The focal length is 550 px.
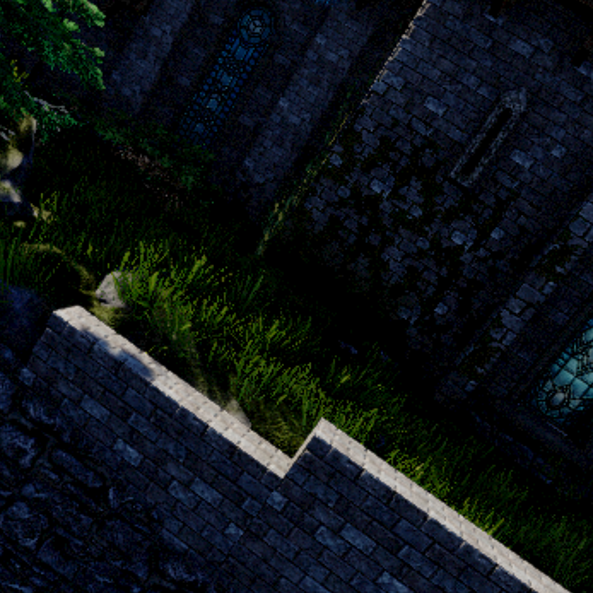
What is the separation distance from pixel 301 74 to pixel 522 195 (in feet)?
18.8

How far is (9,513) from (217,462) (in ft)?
8.21

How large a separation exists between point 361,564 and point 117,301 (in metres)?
4.35

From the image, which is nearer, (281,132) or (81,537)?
(81,537)

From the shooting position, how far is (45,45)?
6.15 m

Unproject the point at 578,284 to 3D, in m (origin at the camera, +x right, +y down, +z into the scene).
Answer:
(4.37, -0.16, 8.85)

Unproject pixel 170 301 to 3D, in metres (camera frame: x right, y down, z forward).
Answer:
(-1.74, 0.08, 7.36)

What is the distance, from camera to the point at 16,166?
8068mm

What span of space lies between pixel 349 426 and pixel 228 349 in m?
1.90

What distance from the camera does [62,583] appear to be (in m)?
5.82

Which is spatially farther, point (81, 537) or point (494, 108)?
point (494, 108)

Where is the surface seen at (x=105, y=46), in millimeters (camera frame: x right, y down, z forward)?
(-4638, -5961, 13204)

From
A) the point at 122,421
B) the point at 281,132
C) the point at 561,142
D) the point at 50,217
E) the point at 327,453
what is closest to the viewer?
the point at 327,453

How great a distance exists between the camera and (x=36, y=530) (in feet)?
19.1

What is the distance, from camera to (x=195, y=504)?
5.65 metres

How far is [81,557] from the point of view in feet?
19.1

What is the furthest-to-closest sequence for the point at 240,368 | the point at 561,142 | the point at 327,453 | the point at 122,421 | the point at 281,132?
1. the point at 281,132
2. the point at 561,142
3. the point at 240,368
4. the point at 122,421
5. the point at 327,453

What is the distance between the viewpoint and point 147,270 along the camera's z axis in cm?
746

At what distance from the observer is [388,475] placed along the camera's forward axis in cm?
546

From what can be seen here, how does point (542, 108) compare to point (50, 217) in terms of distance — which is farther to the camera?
point (542, 108)

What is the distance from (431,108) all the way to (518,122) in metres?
1.35

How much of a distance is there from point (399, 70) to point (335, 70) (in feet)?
10.7

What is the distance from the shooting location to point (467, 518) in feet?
19.9
